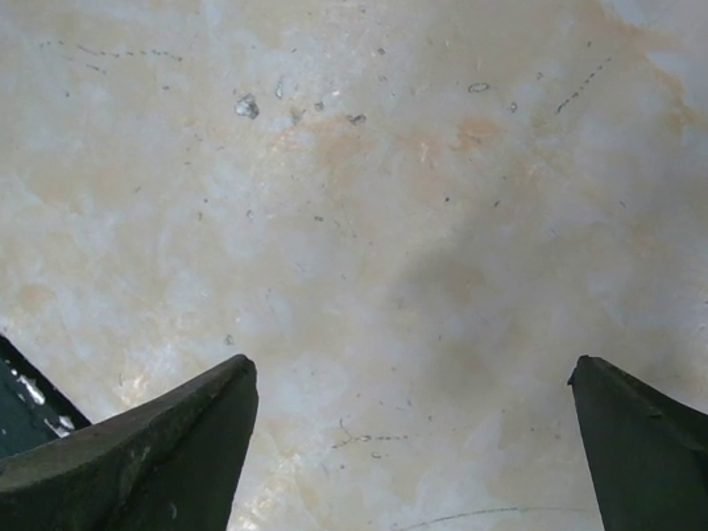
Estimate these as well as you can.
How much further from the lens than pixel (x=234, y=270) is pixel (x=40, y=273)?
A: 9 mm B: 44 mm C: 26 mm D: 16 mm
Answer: B
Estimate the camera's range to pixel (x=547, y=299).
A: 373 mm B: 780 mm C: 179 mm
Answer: C
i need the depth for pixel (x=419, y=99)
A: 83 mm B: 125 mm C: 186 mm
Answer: C
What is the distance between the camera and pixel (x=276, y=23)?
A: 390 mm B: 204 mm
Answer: B
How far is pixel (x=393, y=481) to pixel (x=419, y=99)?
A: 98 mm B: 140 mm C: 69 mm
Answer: B
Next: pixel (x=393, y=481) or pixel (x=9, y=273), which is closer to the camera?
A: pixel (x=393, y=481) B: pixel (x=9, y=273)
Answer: A
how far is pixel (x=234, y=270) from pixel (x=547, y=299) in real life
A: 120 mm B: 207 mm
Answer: A
